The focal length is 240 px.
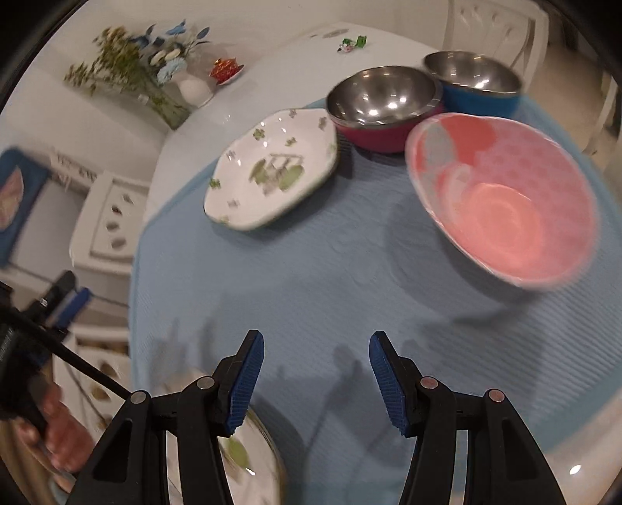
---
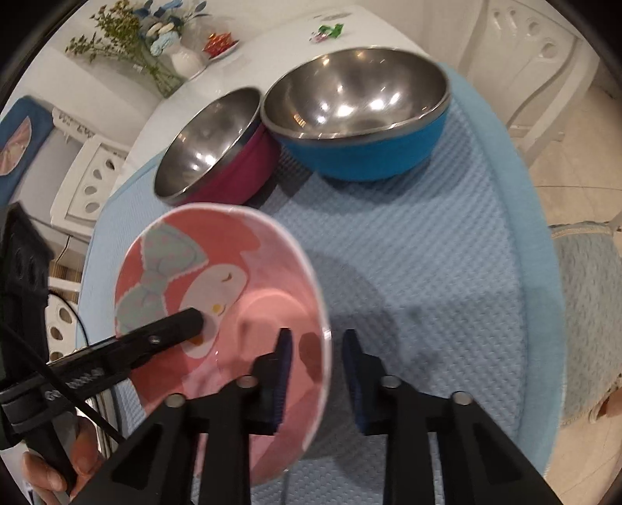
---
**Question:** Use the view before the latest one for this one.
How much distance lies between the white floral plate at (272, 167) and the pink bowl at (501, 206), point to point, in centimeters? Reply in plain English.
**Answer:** It comes to 26.7 cm.

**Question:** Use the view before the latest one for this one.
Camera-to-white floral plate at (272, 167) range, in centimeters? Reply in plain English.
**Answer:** Around 28.6 cm.

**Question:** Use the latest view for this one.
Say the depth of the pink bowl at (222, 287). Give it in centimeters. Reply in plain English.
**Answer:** I'd estimate 13.7 cm.

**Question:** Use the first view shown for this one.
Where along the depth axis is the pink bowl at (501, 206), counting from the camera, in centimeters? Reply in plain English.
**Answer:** Approximately 15.6 cm.

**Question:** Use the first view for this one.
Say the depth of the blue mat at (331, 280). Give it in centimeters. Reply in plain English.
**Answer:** About 21.3 cm.

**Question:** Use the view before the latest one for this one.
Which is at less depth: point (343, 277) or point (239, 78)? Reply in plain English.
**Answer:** Point (343, 277) is closer.

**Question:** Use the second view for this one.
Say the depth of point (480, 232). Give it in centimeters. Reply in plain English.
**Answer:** 9.9 cm from the camera.

